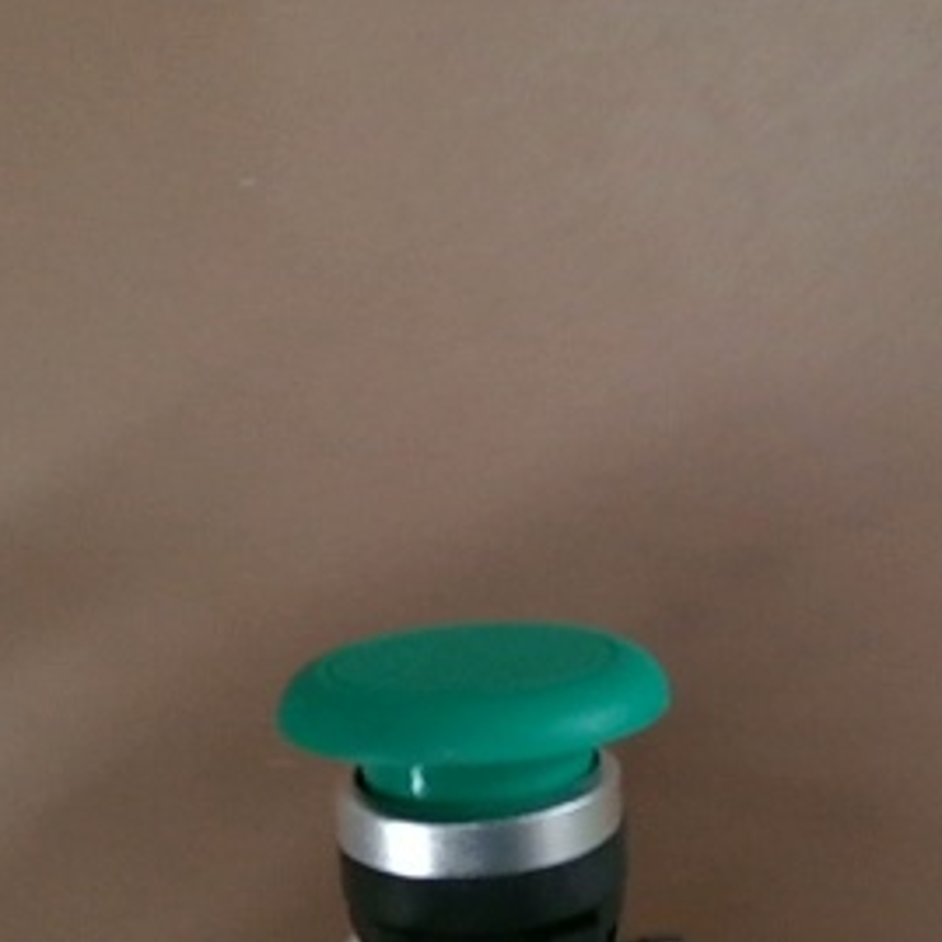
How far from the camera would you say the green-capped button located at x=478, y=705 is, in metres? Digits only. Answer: 0.129
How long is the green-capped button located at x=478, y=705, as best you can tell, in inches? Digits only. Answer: 1.5
